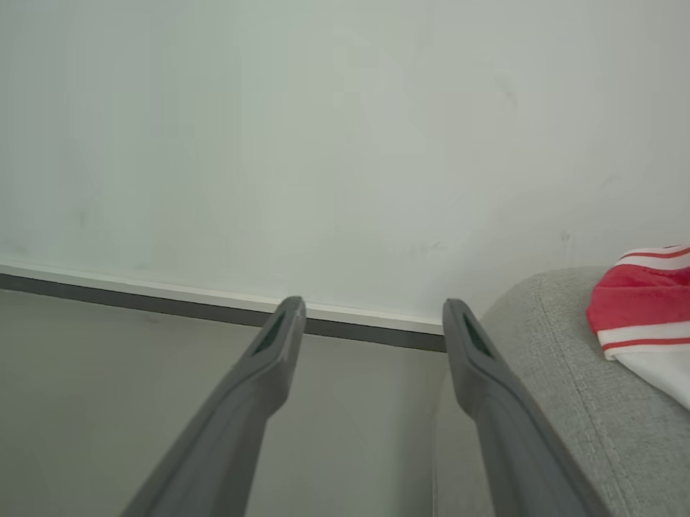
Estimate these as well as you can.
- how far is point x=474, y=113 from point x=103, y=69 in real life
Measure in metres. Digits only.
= 0.483
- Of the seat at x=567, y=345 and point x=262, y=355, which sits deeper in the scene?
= seat at x=567, y=345
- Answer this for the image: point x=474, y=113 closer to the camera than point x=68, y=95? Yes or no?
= Yes.
